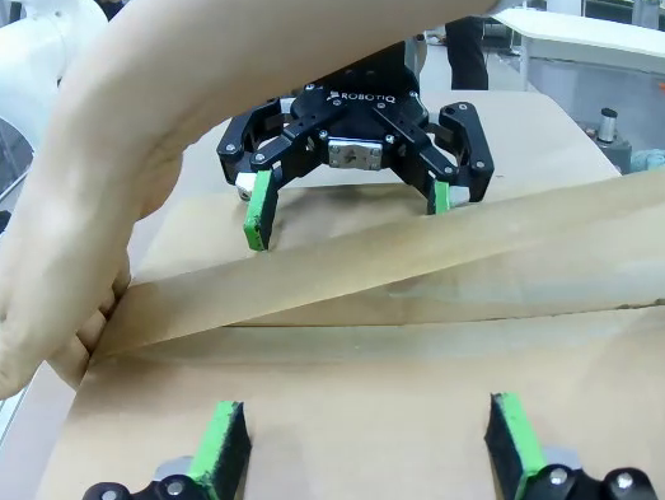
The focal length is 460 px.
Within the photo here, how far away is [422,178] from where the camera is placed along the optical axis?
25.1 centimetres

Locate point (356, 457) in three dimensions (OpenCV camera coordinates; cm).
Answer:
(0.8, 7.2, 14.8)

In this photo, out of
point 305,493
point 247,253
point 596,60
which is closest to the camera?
point 305,493

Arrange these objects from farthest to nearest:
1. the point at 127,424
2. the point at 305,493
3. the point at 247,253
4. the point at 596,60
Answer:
the point at 596,60, the point at 247,253, the point at 127,424, the point at 305,493

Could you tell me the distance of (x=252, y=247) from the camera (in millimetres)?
240

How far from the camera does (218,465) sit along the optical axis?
0.107 meters

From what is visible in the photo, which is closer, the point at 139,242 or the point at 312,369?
the point at 312,369

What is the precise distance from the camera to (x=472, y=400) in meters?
0.162

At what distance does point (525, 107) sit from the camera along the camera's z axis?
675 millimetres

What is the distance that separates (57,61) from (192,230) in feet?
1.405

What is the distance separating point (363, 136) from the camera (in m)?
0.255

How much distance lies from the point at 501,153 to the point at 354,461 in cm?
48.8

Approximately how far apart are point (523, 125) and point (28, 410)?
0.686m

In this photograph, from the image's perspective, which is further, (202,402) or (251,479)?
(202,402)

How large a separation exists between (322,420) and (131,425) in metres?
0.078

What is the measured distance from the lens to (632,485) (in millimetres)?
77

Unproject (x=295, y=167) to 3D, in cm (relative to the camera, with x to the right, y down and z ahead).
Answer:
(-2.1, -4.8, 26.2)

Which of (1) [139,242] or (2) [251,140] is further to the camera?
(1) [139,242]

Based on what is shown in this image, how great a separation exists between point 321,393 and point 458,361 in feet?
0.187

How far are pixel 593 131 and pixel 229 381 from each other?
5.955ft

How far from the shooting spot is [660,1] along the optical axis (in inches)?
133.84

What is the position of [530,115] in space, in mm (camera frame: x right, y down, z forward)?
(304, -211, 644)

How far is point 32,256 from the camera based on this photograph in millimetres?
142
